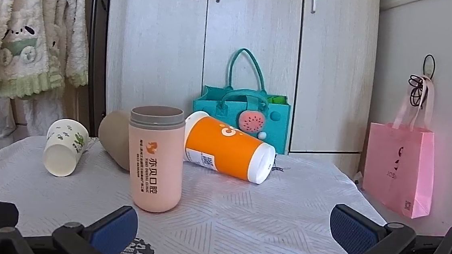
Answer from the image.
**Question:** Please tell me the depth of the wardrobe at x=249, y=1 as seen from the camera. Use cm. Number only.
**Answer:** 99.1

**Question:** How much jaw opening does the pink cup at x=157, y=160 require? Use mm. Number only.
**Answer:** 58

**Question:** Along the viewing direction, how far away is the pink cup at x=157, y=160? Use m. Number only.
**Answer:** 0.302

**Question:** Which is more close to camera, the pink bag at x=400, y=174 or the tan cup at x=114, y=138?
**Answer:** tan cup

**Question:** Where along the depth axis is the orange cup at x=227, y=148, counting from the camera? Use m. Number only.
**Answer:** 0.429

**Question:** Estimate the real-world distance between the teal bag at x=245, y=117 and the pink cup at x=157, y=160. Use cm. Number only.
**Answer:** 59.3

